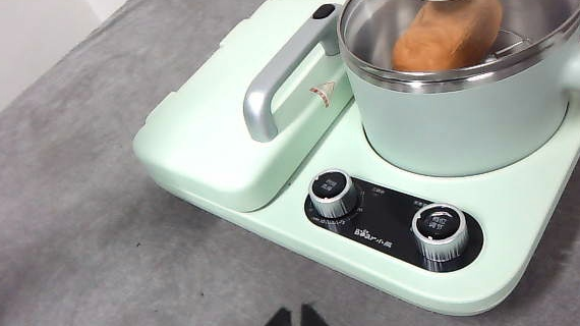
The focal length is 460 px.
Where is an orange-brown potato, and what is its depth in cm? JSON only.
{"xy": [451, 35], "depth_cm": 30.1}
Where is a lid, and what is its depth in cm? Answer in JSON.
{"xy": [543, 2], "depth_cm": 30.6}
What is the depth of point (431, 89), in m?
0.276
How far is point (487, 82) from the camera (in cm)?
26.8
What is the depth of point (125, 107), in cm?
66.2
